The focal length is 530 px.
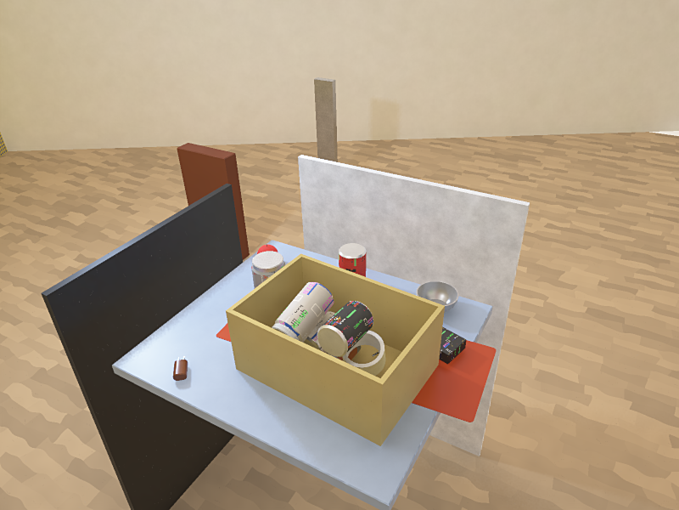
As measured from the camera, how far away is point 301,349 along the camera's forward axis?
3.328 feet

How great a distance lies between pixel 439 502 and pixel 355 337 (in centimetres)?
106.9

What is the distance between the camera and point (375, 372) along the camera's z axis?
1.114m

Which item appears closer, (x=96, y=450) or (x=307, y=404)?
(x=307, y=404)

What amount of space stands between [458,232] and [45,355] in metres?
2.035

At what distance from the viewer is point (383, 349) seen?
1.108 m

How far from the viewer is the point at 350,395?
99.5 cm

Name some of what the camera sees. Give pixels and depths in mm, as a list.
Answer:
- plug (180, 370): 1172 mm
- jar (305, 311): 1135 mm
- can (345, 328): 1042 mm
- bowl (439, 293): 1392 mm

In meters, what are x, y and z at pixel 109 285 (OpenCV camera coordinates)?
(-0.586, 0.077, 1.338)

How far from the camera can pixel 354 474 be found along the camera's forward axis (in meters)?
0.968

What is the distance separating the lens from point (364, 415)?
3.276 ft

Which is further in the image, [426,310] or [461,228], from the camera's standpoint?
[461,228]

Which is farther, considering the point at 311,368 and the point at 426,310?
the point at 426,310

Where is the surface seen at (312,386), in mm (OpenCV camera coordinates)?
(-53, 262, 1053)

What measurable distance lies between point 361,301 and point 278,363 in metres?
0.255

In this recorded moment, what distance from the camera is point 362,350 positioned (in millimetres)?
1235

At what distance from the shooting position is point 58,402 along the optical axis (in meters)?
2.228

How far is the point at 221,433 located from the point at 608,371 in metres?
1.658
